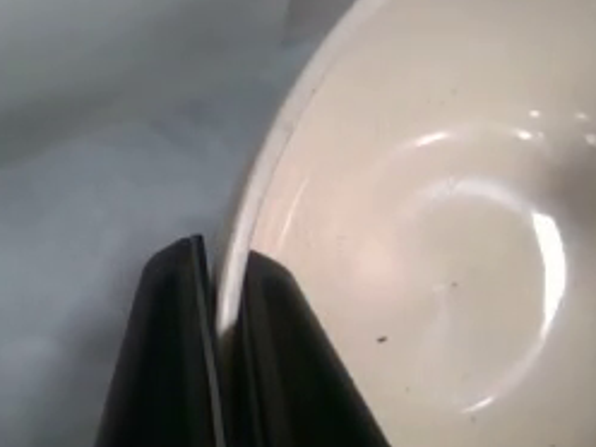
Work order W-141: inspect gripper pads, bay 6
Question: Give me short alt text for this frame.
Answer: Gripper at the edge of a glossy cream dish

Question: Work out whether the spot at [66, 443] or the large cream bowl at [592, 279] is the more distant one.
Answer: spot at [66, 443]

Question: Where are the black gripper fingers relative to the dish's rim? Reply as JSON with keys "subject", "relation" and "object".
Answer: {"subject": "black gripper fingers", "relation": "on either side of", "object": "dish rim"}

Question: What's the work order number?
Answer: W-141

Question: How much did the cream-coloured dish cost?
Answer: I can't tell its price from a photo.

